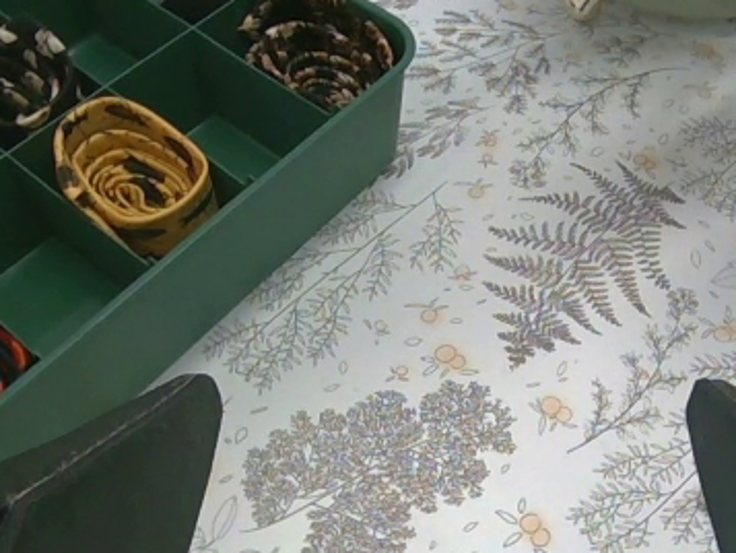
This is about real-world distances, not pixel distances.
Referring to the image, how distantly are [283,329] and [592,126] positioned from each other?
9.14 inches

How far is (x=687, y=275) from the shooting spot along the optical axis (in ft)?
1.432

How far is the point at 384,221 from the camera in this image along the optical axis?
463 millimetres

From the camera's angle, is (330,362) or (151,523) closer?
(151,523)

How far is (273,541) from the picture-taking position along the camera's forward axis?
0.367 m

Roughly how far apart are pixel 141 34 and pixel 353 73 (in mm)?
135

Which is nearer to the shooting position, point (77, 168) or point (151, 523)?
point (151, 523)

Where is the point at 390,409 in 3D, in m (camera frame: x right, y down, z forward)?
(0.012, 0.066, 0.399)

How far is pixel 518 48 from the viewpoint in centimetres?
53.9

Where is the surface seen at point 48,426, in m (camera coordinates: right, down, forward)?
(-0.135, 0.064, 0.357)

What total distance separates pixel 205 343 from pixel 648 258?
245mm

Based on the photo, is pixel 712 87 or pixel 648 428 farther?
pixel 712 87

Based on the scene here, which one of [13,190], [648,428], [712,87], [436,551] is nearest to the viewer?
[436,551]

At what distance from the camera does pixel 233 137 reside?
495mm

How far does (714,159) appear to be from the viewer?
1.579 feet

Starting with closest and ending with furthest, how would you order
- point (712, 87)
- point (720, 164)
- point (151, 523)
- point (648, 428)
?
point (151, 523) < point (648, 428) < point (720, 164) < point (712, 87)

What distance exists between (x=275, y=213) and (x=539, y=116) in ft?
0.642

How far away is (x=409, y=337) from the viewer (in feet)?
1.383

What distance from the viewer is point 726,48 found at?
1.757ft

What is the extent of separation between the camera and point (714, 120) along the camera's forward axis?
1.637 feet

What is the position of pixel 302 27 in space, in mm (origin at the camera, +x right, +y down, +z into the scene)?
(-35, -137, 458)

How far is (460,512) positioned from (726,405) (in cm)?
26.1

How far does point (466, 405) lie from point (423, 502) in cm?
5.4
